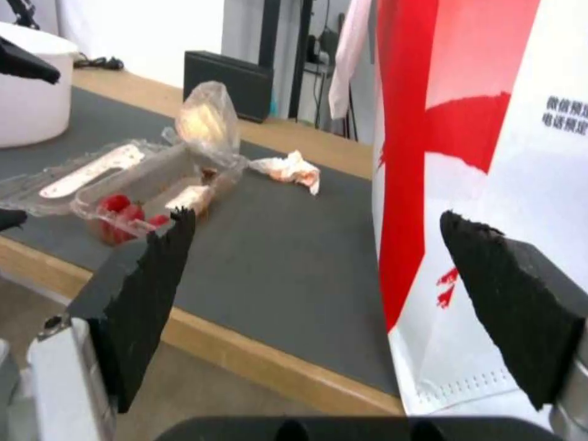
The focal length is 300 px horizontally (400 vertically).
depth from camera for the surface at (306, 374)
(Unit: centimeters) Roughly 22.1 centimeters.
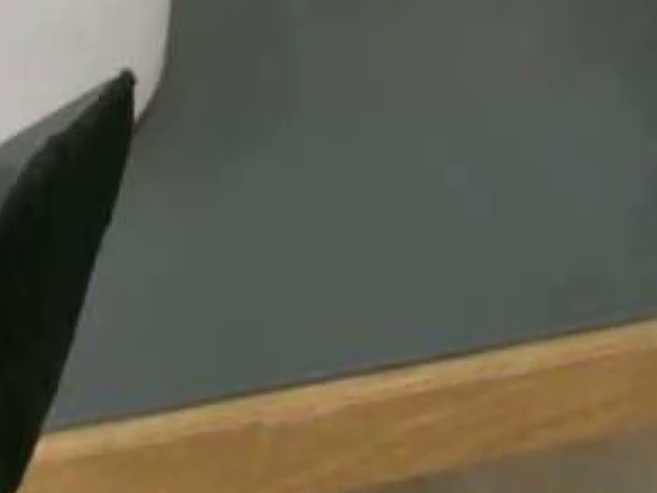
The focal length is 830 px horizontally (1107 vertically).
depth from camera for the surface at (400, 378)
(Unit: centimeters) Roughly 20.4 centimeters.
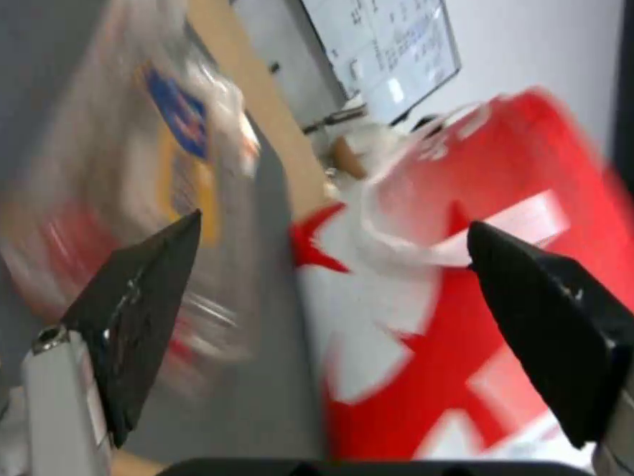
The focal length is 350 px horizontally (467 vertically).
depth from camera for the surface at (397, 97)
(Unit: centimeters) Roughly 355.4 centimeters.
